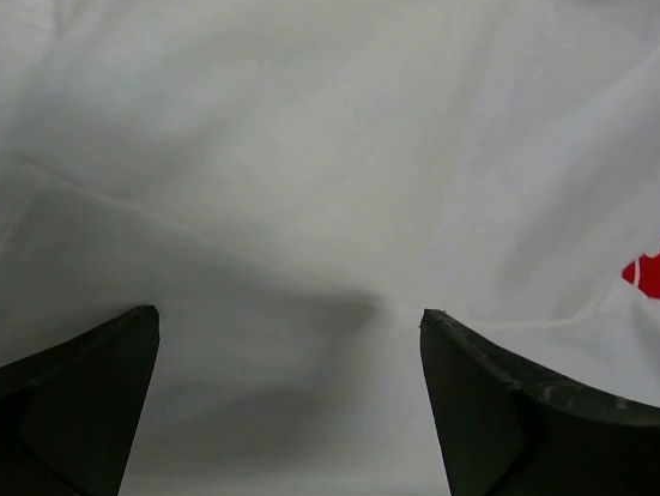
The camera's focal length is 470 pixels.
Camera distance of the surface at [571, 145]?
about 19.0 cm
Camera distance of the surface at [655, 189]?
about 21.5 cm
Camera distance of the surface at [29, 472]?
about 7.8 cm
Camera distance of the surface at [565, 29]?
about 17.5 cm
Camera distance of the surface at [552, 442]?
about 7.0 cm
